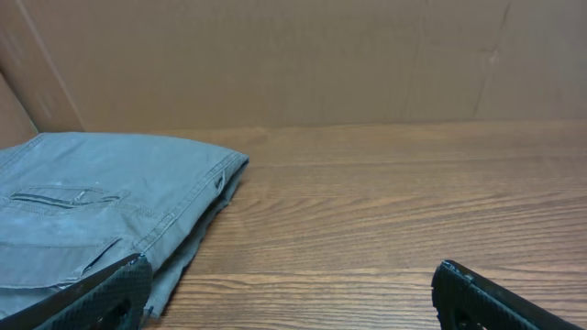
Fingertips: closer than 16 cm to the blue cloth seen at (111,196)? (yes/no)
no
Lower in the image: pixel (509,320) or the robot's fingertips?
pixel (509,320)
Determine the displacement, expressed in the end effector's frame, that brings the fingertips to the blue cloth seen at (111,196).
left by 19.0 cm / down by 9.1 cm / forward by 19.0 cm
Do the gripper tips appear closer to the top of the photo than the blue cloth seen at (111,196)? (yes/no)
no
